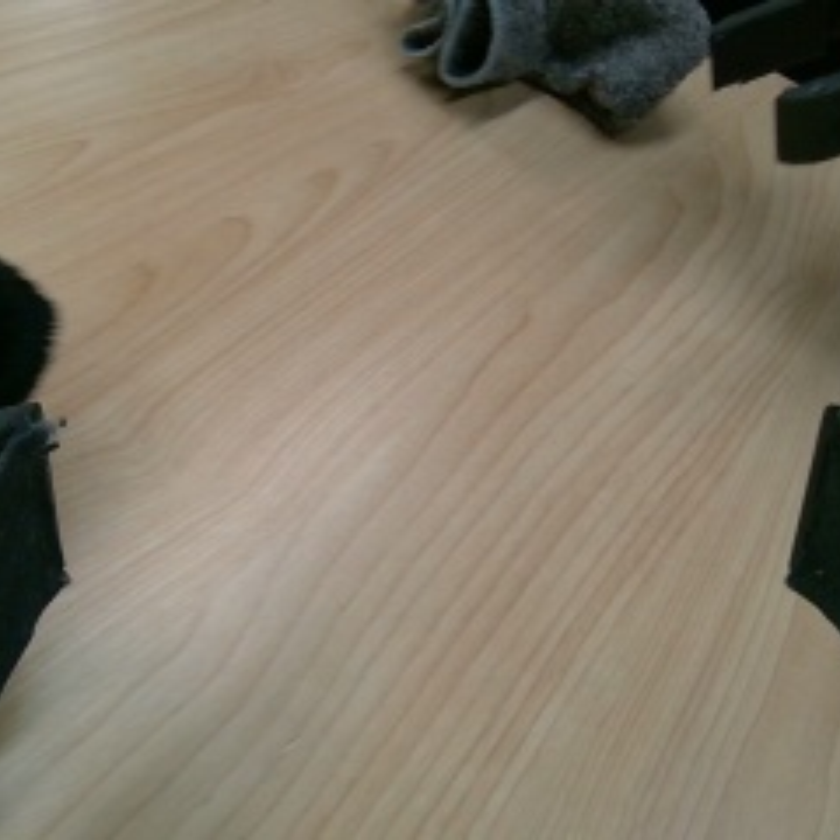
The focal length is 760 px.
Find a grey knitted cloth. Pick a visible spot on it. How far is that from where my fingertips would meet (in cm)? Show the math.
Where the fingertips would meet: pixel (415, 463), depth ≈ 11.2 cm
Grey knitted cloth: pixel (607, 54), depth ≈ 34.7 cm
Ahead = object depth - fingertip depth = 34.7 - 11.2 = 23.5 cm
Right of the fingertips ≈ 11.1 cm
Down from the fingertips ≈ -17.4 cm
Total distance = √(ahead² + right² + down²) = √(23.5² + 11.1² + (-17.4)²) = 31.3 cm
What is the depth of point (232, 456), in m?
0.204
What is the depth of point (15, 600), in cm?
8.1
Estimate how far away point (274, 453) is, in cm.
20.8
